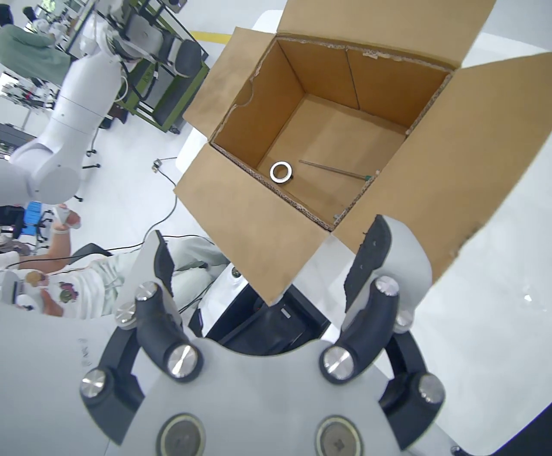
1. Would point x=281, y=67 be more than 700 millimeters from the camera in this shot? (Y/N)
N
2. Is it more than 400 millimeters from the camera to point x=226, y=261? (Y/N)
Y
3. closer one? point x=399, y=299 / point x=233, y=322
It looks like point x=399, y=299 is nearer.
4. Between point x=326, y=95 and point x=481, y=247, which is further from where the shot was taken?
It would be point x=326, y=95.
